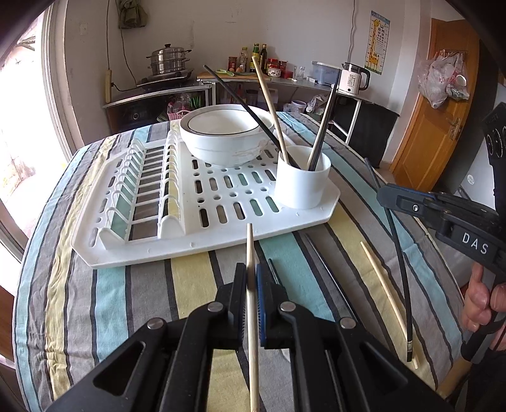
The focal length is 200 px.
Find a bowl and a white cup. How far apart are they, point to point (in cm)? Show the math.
Bowl: at (222, 135), depth: about 24.6 cm
White cup: at (299, 189), depth: about 22.8 cm
Offset across the image: about 12.5 cm
Depth offset = 24.6 - 22.8 = 1.8 cm
Straight-line distance = sqrt(offset across the image^2 + depth offset^2) = sqrt(12.5^2 + 1.8^2) = 12.6 cm
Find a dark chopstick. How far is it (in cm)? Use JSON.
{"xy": [253, 115], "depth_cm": 21.7}
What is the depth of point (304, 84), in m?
1.021
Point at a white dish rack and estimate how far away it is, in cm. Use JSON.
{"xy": [155, 202], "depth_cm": 25.3}
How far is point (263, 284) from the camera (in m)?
0.094
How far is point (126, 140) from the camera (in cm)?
39.8
